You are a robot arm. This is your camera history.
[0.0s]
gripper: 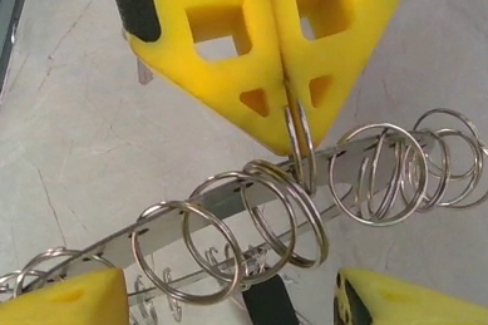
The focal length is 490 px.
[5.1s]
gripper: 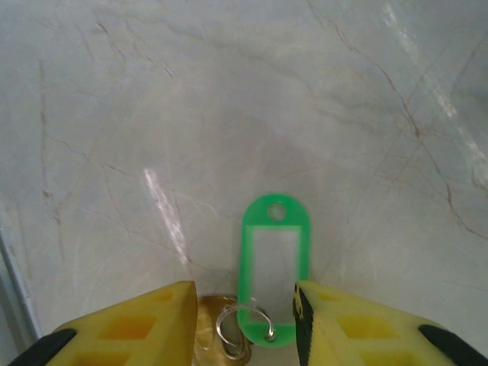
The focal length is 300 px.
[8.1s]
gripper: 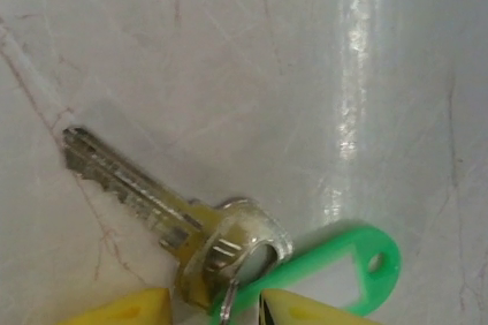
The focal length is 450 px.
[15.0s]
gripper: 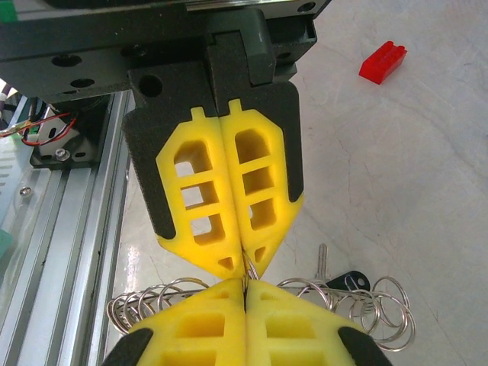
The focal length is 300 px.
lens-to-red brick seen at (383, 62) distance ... 0.380 m
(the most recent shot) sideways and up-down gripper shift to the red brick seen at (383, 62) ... Right by 0.179 m, then up by 0.044 m
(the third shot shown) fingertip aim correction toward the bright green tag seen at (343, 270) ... Right by 0.029 m, then up by 0.001 m
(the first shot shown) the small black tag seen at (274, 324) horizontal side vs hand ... Right
